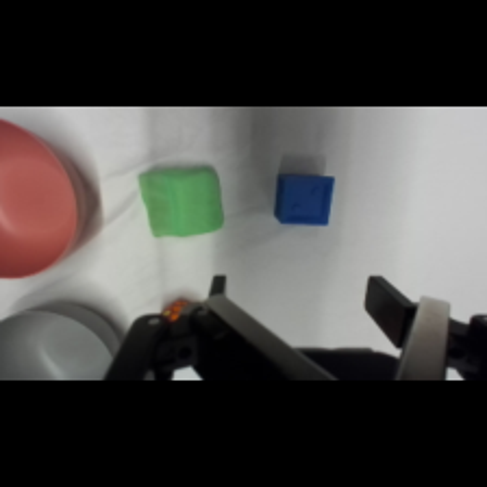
I'd like to know the width of the green block.

3.6 inches

